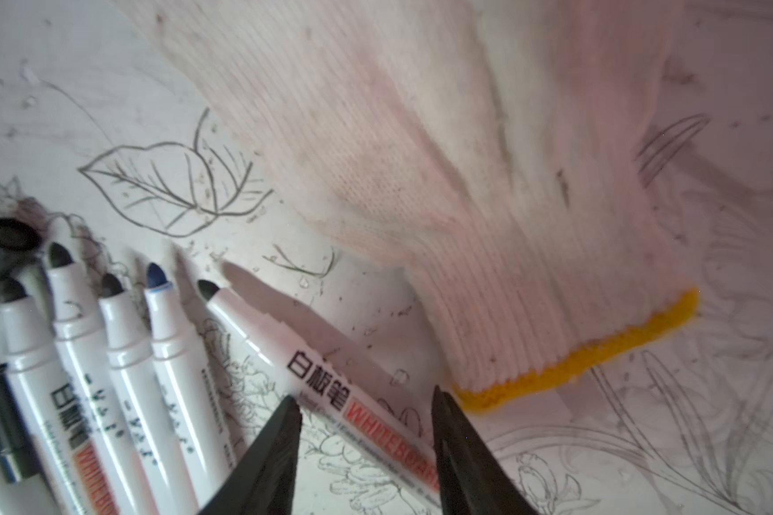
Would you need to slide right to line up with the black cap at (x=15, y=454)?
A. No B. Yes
A. No
